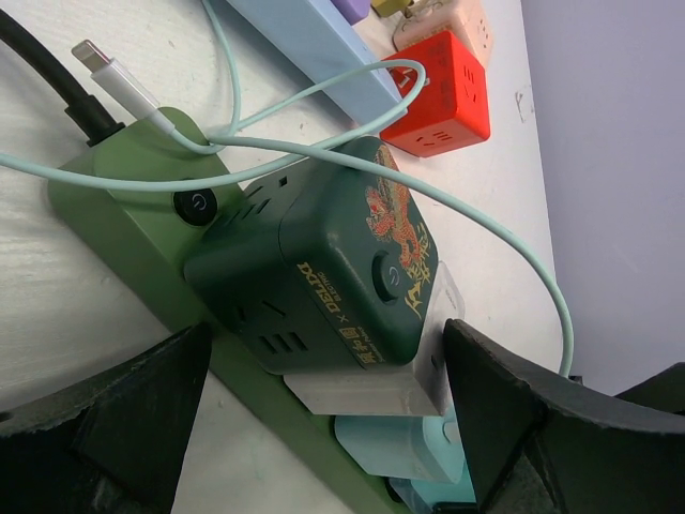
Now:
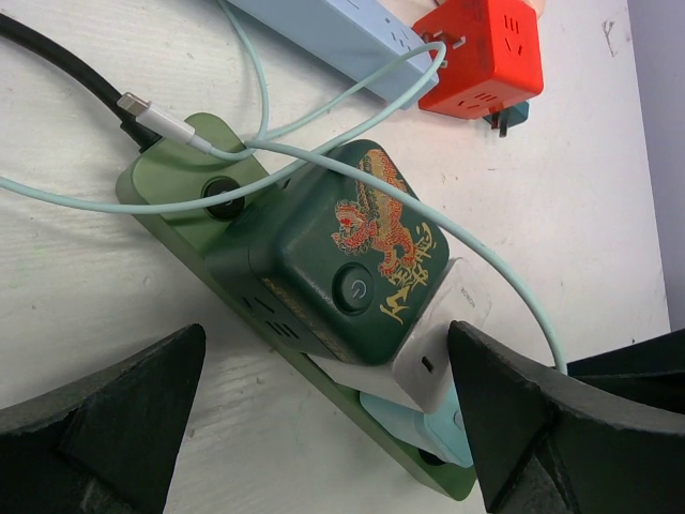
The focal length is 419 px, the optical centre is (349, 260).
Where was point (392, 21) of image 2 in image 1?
[367, 51]
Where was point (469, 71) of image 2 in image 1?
[431, 109]
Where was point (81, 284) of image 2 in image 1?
[23, 280]
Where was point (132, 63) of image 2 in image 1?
[108, 38]
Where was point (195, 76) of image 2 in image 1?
[175, 66]
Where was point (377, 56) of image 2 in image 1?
[358, 79]
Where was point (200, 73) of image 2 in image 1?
[181, 64]
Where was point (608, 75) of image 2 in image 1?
[520, 137]
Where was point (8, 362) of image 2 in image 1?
out of view
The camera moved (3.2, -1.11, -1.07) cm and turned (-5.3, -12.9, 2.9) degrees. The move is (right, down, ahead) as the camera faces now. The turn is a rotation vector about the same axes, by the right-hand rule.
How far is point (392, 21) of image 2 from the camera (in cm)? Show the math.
Match in image 1: (367, 51)
Lens distortion: small
With the camera's turn undone = (367, 51) rotated by (5.3, 12.9, -2.9) degrees = (455, -12)
Disparity in x = 455 - 392 = 63 px
Pixels from centre = 455 - 349 = 106 px
Depth = (focal length * move right - pixels from centre * move ahead) / disparity = (419 * 3.2 - 106 * (-1.07)) / 63 = (1340.8 - (-113.42)) / 63 = 1454.22 / 63 = 23.1 cm
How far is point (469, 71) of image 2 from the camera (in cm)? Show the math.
Match in image 1: (431, 109)
Lens distortion: small
With the camera's turn undone = (431, 109) rotated by (5.3, 12.9, -2.9) degrees = (531, 43)
Disparity in x = 531 - 469 = 62 px
Pixels from centre = 531 - 349 = 182 px
Depth = (focal length * move right - pixels from centre * move ahead) / disparity = (419 * 3.2 - 182 * (-1.07)) / 62 = (1340.8 - (-194.74)) / 62 = 1535.54 / 62 = 24.8 cm
